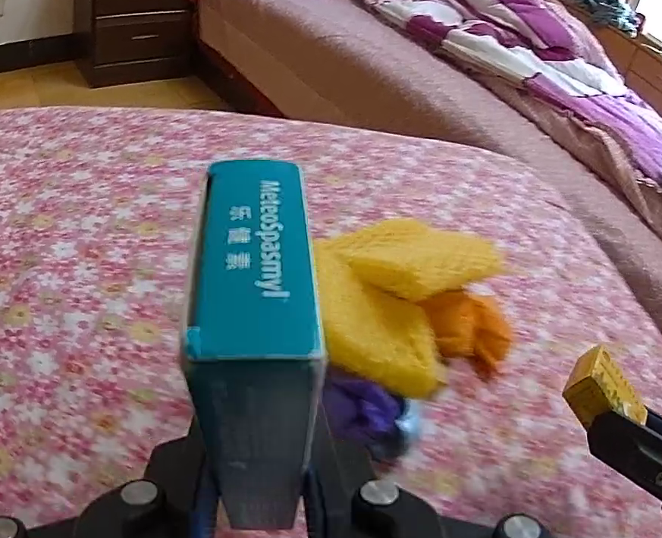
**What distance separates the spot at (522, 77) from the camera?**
About 969 millimeters.

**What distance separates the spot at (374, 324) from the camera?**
About 179 millimeters.

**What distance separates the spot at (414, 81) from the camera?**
About 947 millimeters.

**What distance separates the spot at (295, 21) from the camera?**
About 1150 millimeters.

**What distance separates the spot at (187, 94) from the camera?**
About 1566 millimeters.

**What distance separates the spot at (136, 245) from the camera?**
About 224 millimeters.

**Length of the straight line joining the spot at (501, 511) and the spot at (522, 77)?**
About 1040 millimeters.

